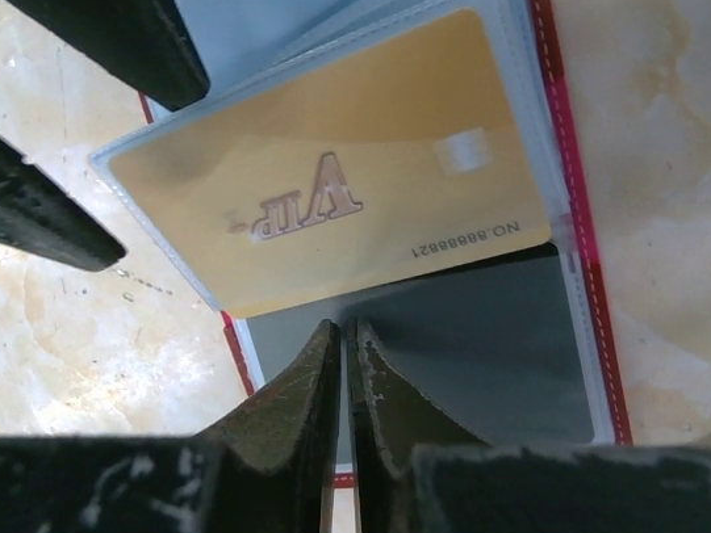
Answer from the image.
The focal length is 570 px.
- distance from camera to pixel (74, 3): 3.7 in
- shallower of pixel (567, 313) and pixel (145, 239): pixel (567, 313)
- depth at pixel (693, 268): 5.2 in
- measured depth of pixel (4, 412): 8.2 in
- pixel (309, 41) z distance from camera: 5.0 in
